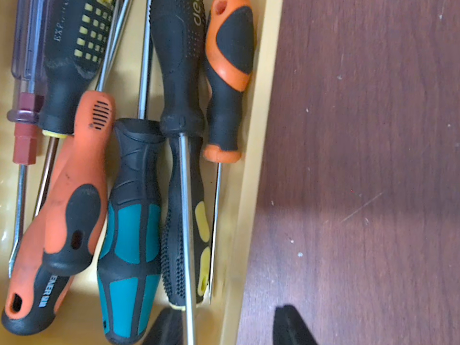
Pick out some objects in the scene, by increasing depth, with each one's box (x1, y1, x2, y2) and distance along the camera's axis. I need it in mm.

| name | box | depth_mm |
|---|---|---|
| orange and black screwdriver | [40, 91, 115, 276] | 147 |
| orange and black screwdriver | [1, 137, 73, 335] | 163 |

